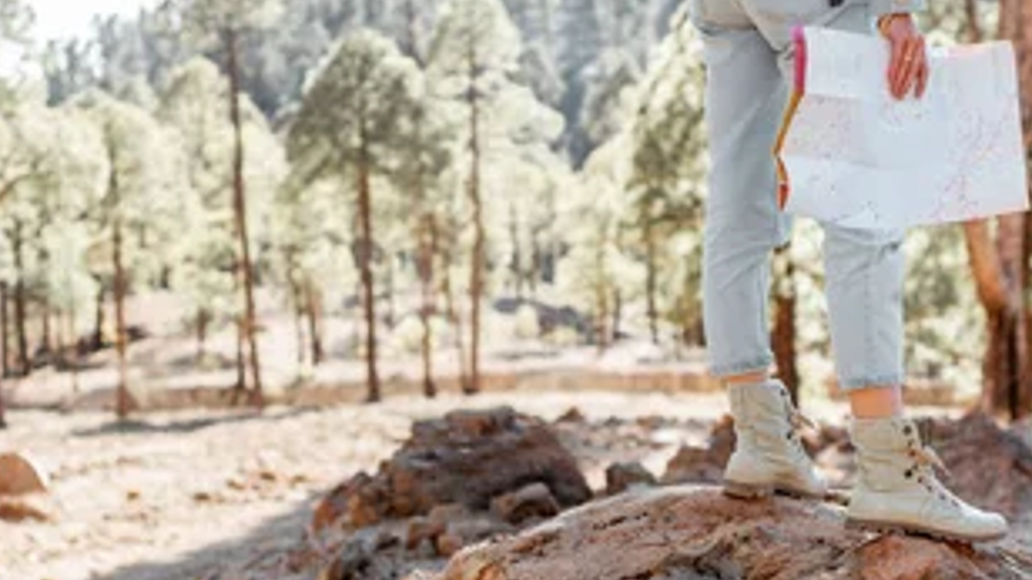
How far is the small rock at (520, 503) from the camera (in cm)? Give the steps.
Edges: (489, 513), (555, 496)
Actual size: about 38.4 cm
Size in pixels = sqrt((555 - 489)^2 + (513 - 496)^2) = 68 px
Focal length: about 1380 px
Depth = focal length * actual size / size in pixels = 1380 * 38.4 / 68 = 779.3 cm
